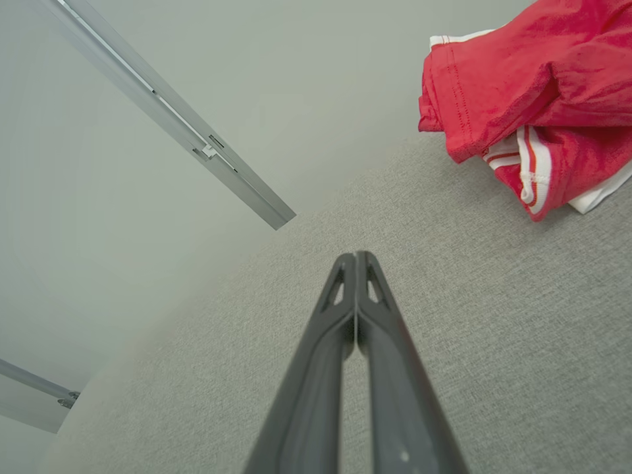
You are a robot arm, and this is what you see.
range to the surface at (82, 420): 50.3 cm.
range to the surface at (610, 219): 16.3 cm.
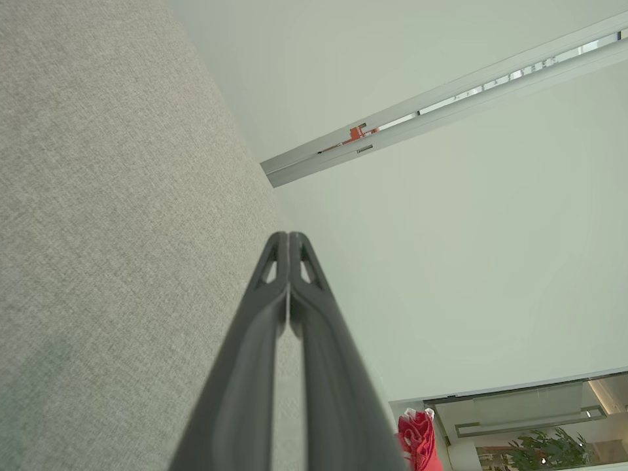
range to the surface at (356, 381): 5.9 cm.
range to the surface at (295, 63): 61.6 cm.
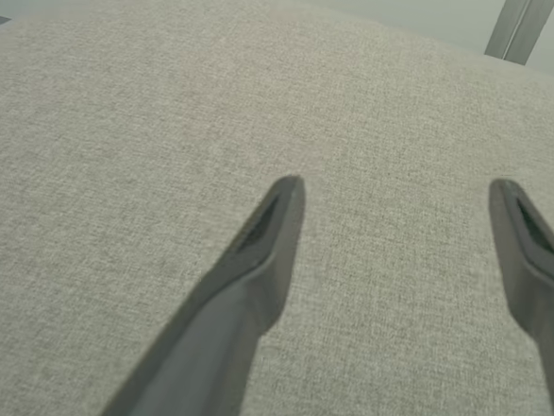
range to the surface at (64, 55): 31.8 cm.
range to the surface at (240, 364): 7.8 cm.
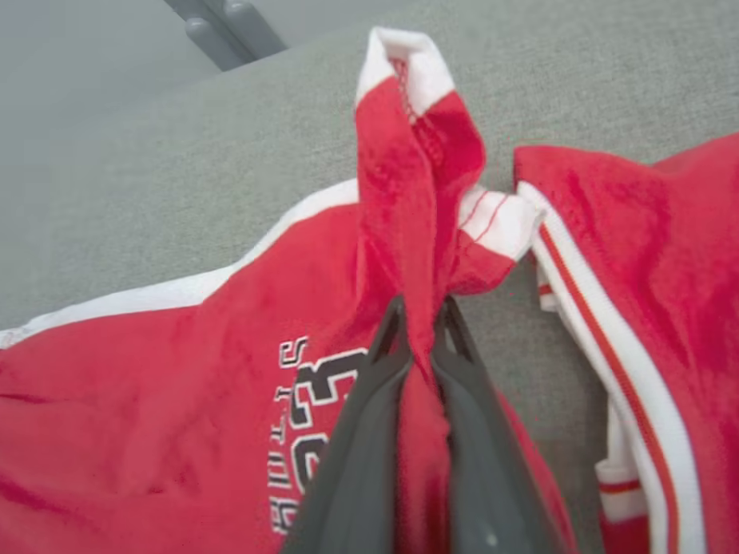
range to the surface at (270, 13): 52.5 cm.
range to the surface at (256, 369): 16.4 cm.
